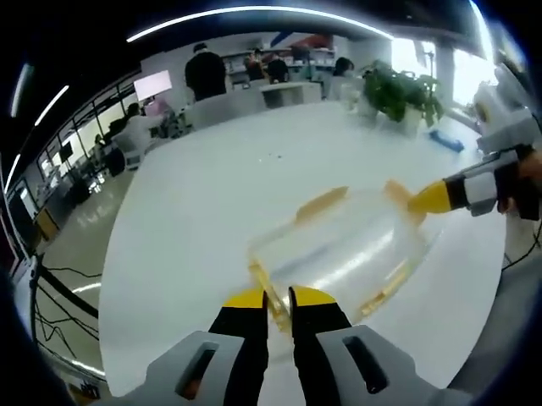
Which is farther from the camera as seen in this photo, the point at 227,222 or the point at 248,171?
the point at 248,171

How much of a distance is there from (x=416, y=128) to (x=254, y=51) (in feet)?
15.296

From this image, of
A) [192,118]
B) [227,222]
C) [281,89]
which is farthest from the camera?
[281,89]

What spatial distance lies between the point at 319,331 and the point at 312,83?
3450 millimetres

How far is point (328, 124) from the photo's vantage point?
0.634 meters

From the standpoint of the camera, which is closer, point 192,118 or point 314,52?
point 192,118

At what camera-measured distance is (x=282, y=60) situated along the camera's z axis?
343.7cm

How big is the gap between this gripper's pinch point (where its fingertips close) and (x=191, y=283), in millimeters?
162

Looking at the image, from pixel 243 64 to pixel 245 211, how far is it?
15.875 ft

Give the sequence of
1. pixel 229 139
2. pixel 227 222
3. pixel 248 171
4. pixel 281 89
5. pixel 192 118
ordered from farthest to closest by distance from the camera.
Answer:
pixel 281 89 > pixel 192 118 > pixel 229 139 > pixel 248 171 > pixel 227 222

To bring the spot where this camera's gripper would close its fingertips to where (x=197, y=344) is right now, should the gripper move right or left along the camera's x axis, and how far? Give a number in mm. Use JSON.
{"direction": "left", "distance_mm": 26}

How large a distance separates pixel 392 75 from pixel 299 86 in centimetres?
274.8

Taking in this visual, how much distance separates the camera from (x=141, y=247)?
0.904 ft

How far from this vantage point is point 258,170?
419 millimetres

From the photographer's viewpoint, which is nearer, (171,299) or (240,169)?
(171,299)

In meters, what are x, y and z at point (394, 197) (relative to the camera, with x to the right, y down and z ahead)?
(0.133, -0.007, 0.171)

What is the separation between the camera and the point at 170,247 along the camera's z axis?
0.888 feet

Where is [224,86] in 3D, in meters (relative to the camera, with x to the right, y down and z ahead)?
(-0.645, -1.473, 1.846)

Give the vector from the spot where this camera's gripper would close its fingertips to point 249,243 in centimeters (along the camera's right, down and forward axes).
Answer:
(-3.7, 0.9, 13.9)

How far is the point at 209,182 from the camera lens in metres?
0.409

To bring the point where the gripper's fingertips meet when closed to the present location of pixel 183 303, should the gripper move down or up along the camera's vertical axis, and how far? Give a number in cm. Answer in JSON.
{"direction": "down", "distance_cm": 8.5}

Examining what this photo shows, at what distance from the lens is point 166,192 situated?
411mm

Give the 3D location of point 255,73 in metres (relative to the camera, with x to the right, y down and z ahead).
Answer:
(-0.524, -3.289, 3.633)

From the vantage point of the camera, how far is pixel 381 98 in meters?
0.528

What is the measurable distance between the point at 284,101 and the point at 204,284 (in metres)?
3.700

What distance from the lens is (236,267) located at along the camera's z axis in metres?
0.232

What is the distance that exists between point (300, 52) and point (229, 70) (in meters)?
1.877
